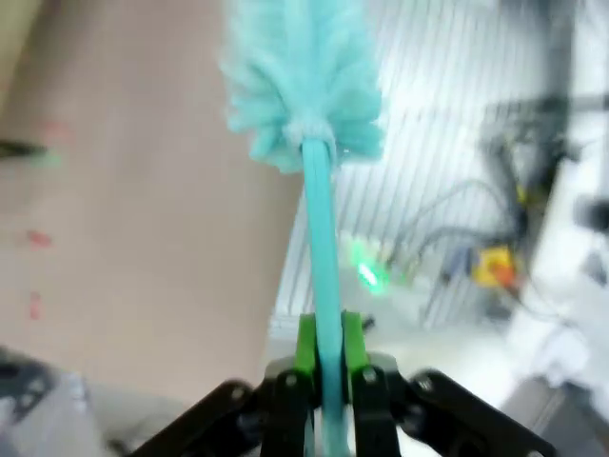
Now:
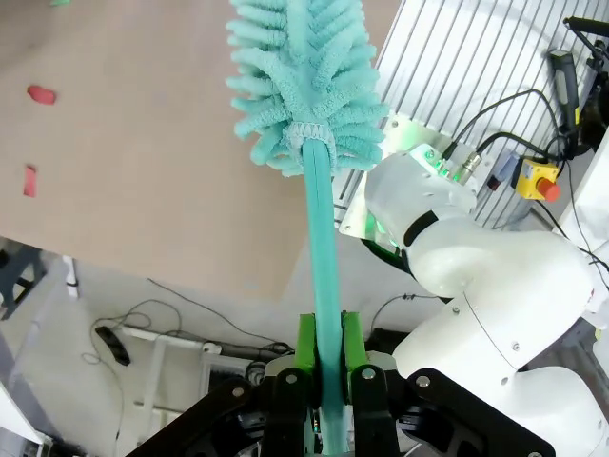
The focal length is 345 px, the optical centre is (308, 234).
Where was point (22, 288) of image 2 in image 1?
[32, 398]
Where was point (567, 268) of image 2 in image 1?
[475, 354]
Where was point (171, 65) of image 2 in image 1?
[136, 218]
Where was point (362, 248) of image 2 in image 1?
hidden
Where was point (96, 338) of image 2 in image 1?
[108, 451]
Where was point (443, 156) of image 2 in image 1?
[389, 263]
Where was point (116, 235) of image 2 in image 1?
[107, 355]
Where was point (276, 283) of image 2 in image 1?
hidden
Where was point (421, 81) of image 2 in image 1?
[357, 199]
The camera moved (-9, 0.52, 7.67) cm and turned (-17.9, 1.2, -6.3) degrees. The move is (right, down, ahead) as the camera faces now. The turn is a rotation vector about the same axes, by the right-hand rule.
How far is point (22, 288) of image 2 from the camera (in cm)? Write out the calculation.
In image 1: (32, 398)
Lens distortion: too large to triangulate
Estimated depth: about 139.2 cm
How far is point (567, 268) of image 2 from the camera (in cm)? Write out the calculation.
In image 1: (475, 354)
Lens distortion: too large to triangulate
Estimated depth: about 25.8 cm
